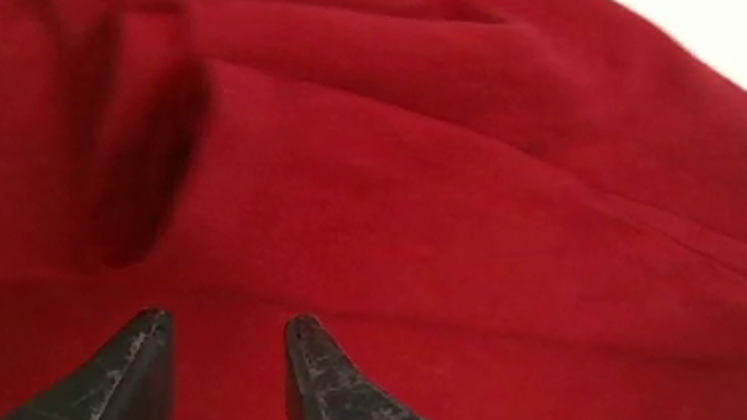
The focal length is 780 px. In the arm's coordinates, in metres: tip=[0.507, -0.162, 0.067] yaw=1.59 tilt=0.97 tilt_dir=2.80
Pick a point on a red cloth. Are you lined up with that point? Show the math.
Red cloth: at (236, 107)
Where the gripper would land if lowered vertically: (156, 309)
Error right in the image ≈ 0.008 m
Error up in the image ≈ 0.045 m
Image right, in the arm's axes = (cos(yaw), sin(yaw)) = (cos(1.59), sin(1.59)) = (-0.019, 1.000)
Image up, in the arm's axes = (-sin(yaw), cos(yaw)) = (-1.000, -0.019)
Move = error right × image right + error up × image up = 0.008 × (-0.019, 1.000) + 0.045 × (-1.000, -0.019) = (-0.045, 0.007) m
Target = tip + move = (0.507, -0.162) + (-0.045, 0.007) = (0.462, -0.155) m
Length of the move = √((-0.045)² + 0.007²) = 0.046 m
Lined up (within 0.02 m)? 0.046 ≥ 0.02, so no
